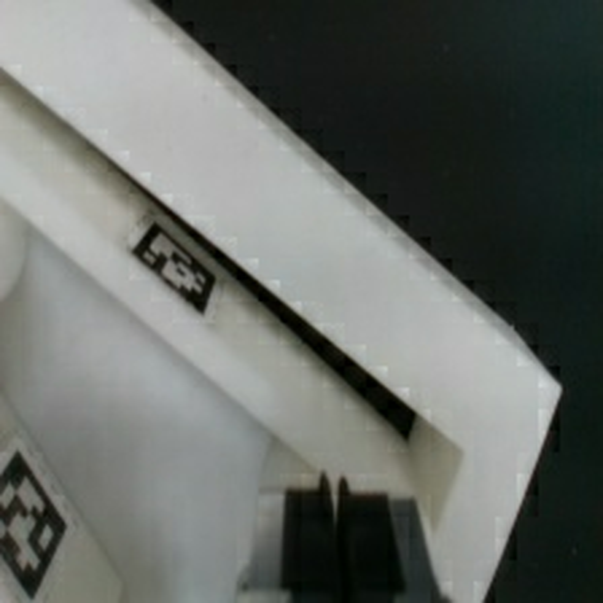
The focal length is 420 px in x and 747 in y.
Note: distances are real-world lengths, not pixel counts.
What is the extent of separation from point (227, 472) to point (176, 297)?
3.4 centimetres

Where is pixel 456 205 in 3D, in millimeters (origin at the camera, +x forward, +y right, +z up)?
(131, 46, 16)

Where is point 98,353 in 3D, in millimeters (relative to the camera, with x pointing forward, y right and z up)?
(129, -63, -10)

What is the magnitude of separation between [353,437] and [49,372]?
3.92 inches

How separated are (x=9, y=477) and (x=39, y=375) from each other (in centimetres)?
1.8

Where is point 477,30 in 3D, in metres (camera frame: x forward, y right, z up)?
(0.123, 0.050, 0.043)

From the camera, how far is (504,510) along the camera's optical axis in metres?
0.12

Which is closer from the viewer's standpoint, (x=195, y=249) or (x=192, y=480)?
(x=195, y=249)

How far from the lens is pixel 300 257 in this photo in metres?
0.10

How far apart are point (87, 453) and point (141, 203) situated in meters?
0.06

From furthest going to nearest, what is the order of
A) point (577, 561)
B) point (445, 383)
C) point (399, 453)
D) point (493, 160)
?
point (577, 561) → point (493, 160) → point (445, 383) → point (399, 453)

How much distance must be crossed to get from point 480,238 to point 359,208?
2.03 inches

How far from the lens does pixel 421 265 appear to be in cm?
10.5

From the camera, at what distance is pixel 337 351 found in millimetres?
90

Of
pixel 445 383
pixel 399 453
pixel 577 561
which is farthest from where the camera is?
pixel 577 561

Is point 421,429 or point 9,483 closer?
point 421,429

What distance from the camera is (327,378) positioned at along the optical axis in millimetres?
83

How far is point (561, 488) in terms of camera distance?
14.9 cm

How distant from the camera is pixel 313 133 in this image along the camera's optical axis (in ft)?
0.41

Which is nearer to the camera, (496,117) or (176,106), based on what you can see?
(176,106)

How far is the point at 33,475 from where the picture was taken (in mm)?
127

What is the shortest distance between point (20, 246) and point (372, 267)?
99 mm

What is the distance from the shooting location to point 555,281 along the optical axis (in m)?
0.14
